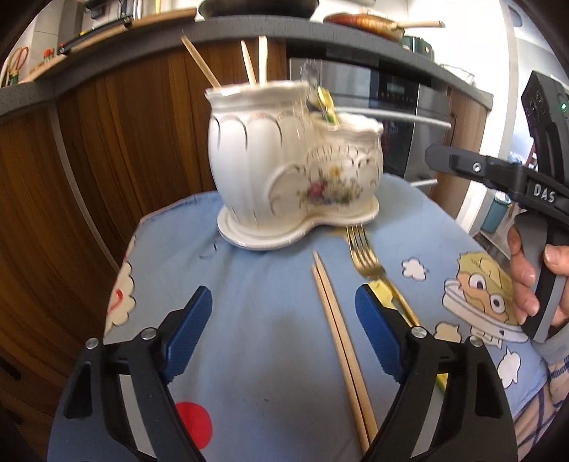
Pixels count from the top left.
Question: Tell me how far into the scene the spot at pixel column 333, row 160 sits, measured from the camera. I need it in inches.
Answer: 6.9

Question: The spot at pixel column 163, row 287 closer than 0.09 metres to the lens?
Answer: No

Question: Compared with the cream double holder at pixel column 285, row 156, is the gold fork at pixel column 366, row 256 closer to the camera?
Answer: No

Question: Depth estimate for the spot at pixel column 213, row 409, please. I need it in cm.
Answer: 9.9

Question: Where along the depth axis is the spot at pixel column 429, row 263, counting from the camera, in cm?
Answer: 19.5

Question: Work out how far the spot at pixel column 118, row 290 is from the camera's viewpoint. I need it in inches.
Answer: 6.5

